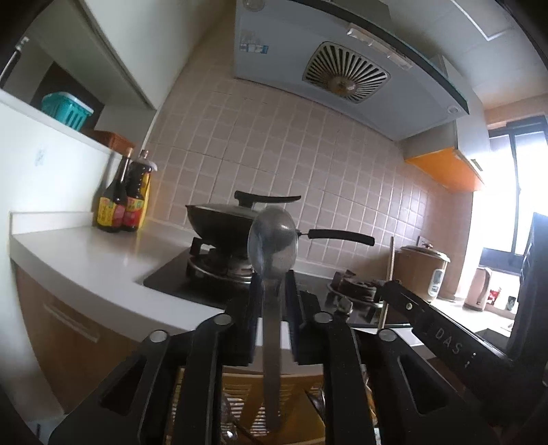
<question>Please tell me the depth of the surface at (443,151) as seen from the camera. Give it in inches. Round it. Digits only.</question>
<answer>27</answer>
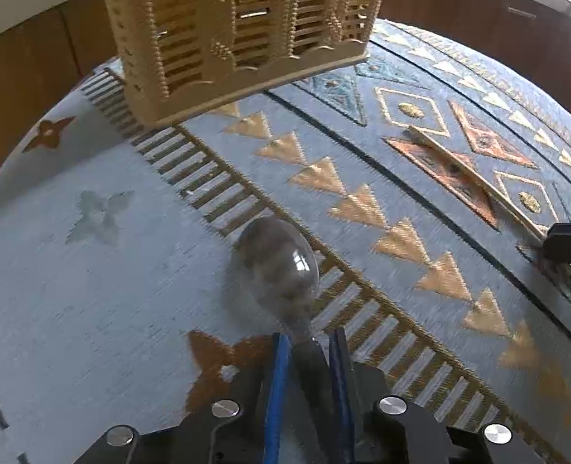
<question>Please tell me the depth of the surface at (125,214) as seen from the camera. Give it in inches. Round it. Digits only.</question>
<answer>6</answer>
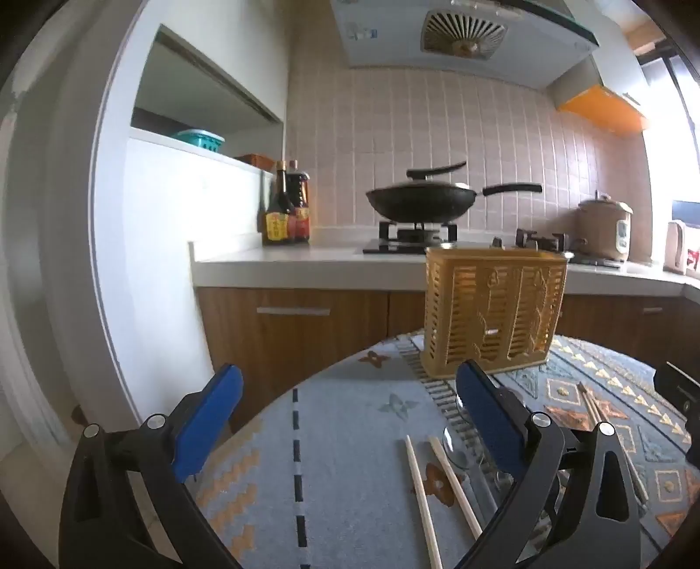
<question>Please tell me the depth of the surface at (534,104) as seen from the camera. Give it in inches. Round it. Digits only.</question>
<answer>29</answer>
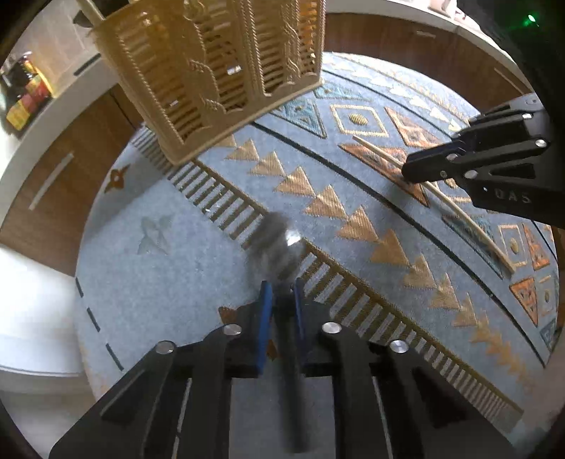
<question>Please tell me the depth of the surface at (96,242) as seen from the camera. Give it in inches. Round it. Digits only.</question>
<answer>6</answer>
